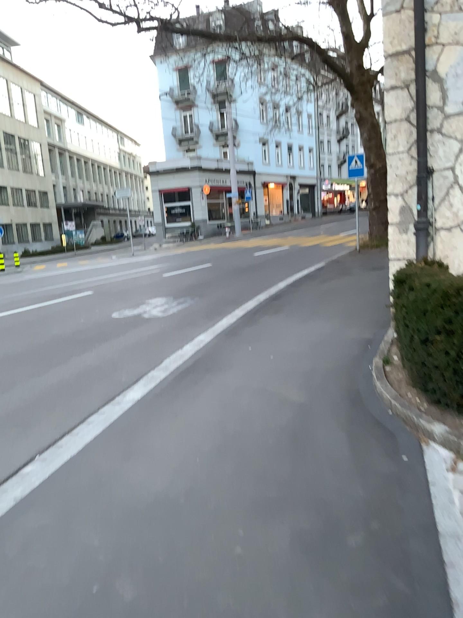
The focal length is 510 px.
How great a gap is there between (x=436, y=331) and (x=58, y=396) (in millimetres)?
3502

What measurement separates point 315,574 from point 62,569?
1184 mm

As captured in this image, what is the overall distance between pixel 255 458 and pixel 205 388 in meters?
1.57

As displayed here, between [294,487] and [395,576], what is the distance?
0.84m

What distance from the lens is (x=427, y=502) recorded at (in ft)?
8.44

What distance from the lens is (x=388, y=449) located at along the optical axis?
3.17 meters

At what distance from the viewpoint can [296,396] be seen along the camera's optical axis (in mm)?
4285

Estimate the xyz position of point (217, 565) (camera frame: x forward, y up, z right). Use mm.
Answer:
(2303, -1183, -60)

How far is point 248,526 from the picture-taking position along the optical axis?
2.56m

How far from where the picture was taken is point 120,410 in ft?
15.0

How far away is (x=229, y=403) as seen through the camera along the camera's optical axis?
432 centimetres

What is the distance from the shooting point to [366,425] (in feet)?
11.6

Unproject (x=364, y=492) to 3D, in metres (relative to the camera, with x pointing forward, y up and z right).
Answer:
(2.72, -1.01, 0.71)

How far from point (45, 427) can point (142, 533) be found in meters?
2.10

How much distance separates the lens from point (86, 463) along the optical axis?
353cm

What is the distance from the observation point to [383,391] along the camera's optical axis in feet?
12.8

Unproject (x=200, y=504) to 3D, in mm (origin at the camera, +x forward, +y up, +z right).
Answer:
(2822, -1117, -167)
